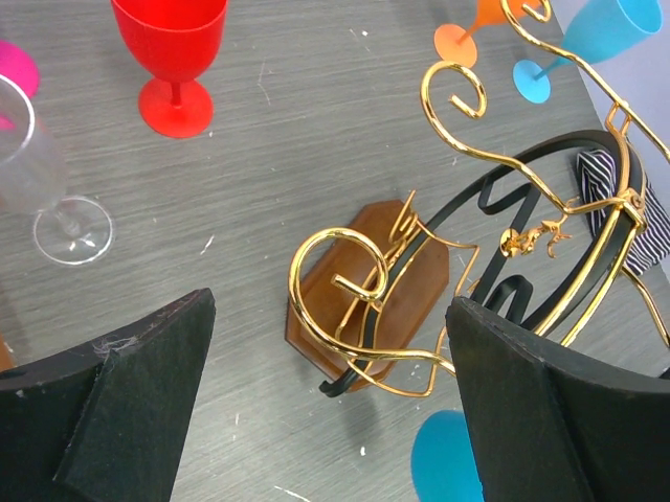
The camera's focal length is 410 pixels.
Along the camera's depth axis, how much farther is point (238,254) than point (38,412) in cm? Round it. Answer: 37
From this vantage point, how far off is point (396,309) in cm? Round it. Answer: 47
Give me the range from the camera to point (297,363). (Unit: cm) Round it. Answer: 43
How far is point (246,87) from where the picture was taken in cm? Round it. Answer: 47
At what distance from the camera does point (35,272) appear in cm? Round it. Answer: 36
What's the straight distance from point (246,87) over to point (297,363) in cm? Round it. Answer: 32
